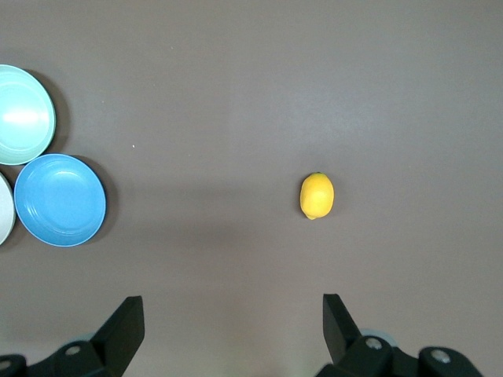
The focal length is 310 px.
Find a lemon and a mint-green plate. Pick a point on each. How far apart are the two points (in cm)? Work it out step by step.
Lemon: at (317, 192), depth ~ 56.2 cm
Mint-green plate: at (27, 107), depth ~ 61.8 cm
Gap across the image ~ 60.7 cm
Depth gap = 61.8 - 56.2 = 5.6 cm
Distance = sqrt(gap across the image**2 + depth gap**2) = sqrt(60.7**2 + 5.6**2) = 61.0 cm
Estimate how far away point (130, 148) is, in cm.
62.7
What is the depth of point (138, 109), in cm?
61.4
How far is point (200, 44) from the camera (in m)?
0.588
